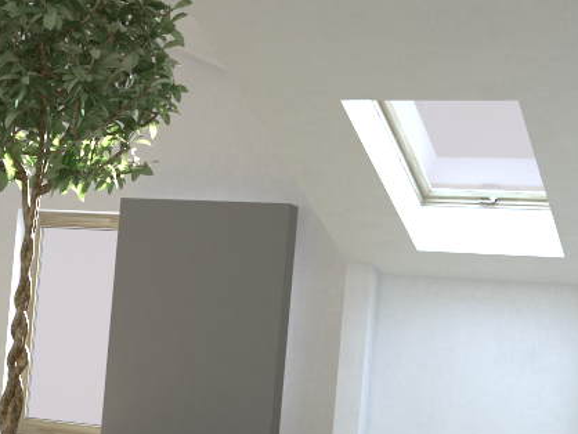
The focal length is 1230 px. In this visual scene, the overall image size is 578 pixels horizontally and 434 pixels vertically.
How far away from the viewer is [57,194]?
37.6 feet

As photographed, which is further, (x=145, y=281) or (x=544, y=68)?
(x=145, y=281)

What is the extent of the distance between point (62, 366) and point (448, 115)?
5.19 m

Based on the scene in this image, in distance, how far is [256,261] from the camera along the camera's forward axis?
33.6ft

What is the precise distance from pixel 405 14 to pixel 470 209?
253 cm

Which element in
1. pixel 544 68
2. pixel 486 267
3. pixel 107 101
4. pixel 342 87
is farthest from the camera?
pixel 486 267

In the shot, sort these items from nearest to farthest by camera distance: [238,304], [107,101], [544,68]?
[107,101] → [544,68] → [238,304]

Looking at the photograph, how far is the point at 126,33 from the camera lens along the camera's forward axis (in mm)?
3185

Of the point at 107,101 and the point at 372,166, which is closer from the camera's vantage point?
the point at 107,101

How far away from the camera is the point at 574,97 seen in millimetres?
6686

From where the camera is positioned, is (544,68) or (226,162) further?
(226,162)

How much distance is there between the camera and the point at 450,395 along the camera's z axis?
350 inches

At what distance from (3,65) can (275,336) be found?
23.6 feet

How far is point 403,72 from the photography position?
6.86 meters

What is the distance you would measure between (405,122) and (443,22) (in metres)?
1.69

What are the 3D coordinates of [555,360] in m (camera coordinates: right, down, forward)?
(1.90, 1.02, 8.63)

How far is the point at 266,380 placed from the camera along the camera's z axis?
33.0 ft

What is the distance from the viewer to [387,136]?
8044mm

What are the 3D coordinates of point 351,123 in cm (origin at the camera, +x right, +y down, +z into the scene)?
(38, -55, 744)

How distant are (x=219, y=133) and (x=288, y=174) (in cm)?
77

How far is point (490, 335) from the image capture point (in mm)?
8839

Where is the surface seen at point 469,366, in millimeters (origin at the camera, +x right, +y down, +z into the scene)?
(1318, 1093, 8867)

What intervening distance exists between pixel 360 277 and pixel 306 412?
5.45 ft
